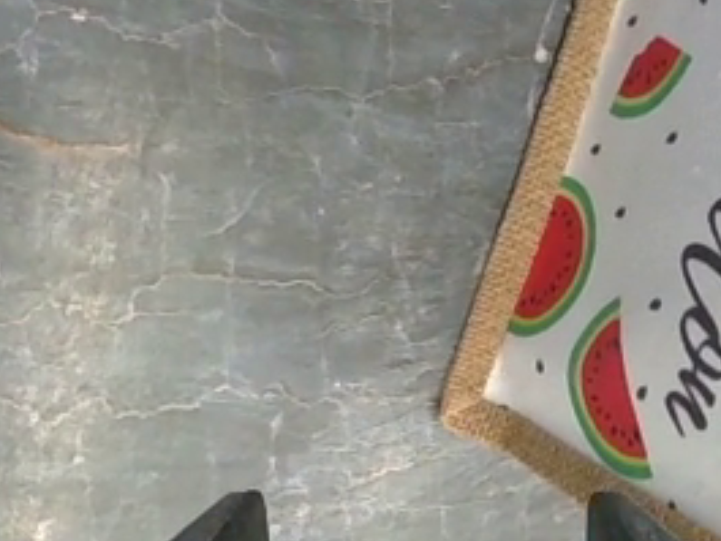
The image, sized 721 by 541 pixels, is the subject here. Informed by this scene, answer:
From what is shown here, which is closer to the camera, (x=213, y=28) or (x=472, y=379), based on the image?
(x=213, y=28)

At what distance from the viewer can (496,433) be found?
316 mm

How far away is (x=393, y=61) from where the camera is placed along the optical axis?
28.2cm

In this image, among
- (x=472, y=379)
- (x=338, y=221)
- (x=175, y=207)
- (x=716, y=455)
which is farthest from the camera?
(x=472, y=379)

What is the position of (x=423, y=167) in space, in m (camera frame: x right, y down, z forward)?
(0.017, -0.028, 0.295)

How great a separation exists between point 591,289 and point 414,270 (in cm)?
5.0

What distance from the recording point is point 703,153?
25.8cm

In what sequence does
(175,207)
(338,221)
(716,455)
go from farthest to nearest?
1. (338,221)
2. (175,207)
3. (716,455)

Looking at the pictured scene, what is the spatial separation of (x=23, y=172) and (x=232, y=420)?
8.5 cm

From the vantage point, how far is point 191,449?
0.283 meters

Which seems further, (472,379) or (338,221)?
(472,379)

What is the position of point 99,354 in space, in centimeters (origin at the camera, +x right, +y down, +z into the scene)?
(-6.4, 2.1, 26.4)

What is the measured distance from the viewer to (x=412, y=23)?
0.282 metres

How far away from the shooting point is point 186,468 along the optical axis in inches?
11.19

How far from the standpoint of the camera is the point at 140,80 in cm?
25.2

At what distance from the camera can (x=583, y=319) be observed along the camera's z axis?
11.30 inches

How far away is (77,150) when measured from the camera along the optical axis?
0.819ft

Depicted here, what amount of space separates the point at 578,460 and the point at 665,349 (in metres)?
0.046

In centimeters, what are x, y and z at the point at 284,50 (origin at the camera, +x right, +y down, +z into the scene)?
(-1.8, -5.3, 26.7)

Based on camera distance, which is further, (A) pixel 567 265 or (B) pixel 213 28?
(A) pixel 567 265

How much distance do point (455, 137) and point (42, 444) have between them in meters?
0.136

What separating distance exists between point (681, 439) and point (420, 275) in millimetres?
90

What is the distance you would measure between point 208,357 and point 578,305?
3.97 inches
